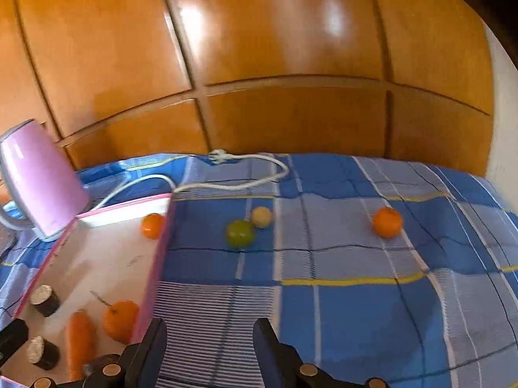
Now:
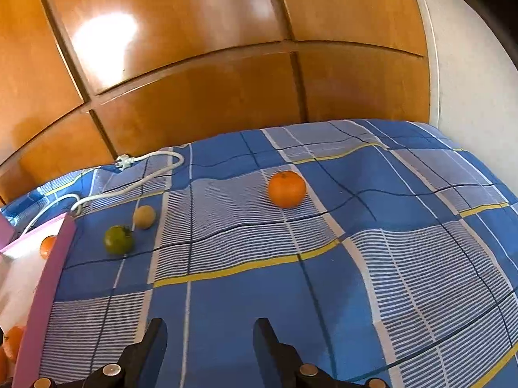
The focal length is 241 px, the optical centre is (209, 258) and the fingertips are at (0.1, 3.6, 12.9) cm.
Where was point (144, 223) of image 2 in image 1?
[262, 223]
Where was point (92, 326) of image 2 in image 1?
[216, 312]
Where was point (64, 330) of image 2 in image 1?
[179, 312]
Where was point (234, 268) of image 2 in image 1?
[351, 280]
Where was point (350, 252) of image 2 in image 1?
[433, 283]
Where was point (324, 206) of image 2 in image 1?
[411, 242]
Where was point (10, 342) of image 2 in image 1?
[120, 317]
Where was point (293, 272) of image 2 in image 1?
[393, 292]
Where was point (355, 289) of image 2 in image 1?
[437, 311]
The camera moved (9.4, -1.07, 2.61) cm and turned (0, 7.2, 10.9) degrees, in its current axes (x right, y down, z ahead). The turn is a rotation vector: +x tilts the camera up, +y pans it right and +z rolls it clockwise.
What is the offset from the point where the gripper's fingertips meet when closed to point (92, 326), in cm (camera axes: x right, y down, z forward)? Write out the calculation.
Same point in image 1: (216, 312)
Lens distortion: too large to triangulate
Depth by eye ~ 19.4 cm
Right of the camera ~ -10.6 cm
Down from the camera ~ 6.2 cm
From the fingertips = (right, down, depth) - fingertips = (-10.6, 6.2, 19.4) - (0.1, 3.6, 12.9) = (-10.7, 2.6, 6.5) cm
Is that point where the fingertips would close? no
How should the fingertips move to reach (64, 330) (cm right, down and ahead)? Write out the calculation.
Same point in image 1: (179, 312)
Lens distortion: too large to triangulate
Depth by eye ~ 19.7 cm
Right of the camera ~ -14.2 cm
Down from the camera ~ 7.1 cm
From the fingertips = (right, down, depth) - fingertips = (-14.2, 7.1, 19.7) - (0.1, 3.6, 12.9) = (-14.3, 3.5, 6.8) cm
Is that point where the fingertips would close? no
